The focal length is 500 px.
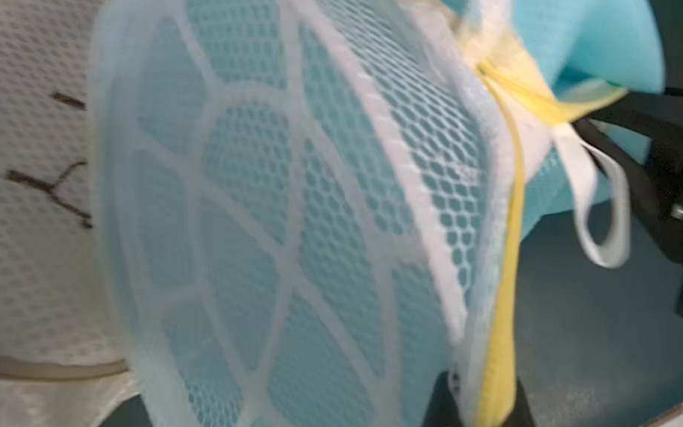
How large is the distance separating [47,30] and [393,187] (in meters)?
0.216

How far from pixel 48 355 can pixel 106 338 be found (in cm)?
1.8

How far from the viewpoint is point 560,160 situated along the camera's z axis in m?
0.145

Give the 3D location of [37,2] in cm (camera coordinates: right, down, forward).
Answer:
(-12.5, -8.7, 24.5)

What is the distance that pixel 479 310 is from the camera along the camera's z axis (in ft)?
0.271

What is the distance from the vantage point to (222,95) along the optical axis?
0.136 meters

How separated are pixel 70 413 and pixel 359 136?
19.3 cm

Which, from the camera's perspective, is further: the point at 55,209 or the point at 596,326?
the point at 596,326

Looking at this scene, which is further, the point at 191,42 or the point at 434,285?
the point at 191,42

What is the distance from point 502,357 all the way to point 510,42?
75 millimetres

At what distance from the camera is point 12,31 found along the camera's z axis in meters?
0.242

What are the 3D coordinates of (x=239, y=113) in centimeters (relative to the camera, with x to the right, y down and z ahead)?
(-2.4, -2.4, 13.2)

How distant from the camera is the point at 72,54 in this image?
0.834ft

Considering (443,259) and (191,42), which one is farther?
(191,42)

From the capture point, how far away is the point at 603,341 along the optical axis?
0.325 meters

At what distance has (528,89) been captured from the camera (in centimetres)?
12.4

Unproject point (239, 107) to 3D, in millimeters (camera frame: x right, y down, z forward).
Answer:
(-23, -25, 131)

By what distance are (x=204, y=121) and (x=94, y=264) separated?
4.50 inches

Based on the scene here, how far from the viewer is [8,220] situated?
0.739 feet

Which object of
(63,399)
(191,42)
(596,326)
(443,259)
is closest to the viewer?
(443,259)

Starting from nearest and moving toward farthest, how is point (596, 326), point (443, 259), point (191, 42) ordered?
point (443, 259)
point (191, 42)
point (596, 326)

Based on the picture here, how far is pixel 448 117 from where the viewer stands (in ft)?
0.311

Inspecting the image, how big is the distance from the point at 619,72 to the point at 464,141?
9.0cm
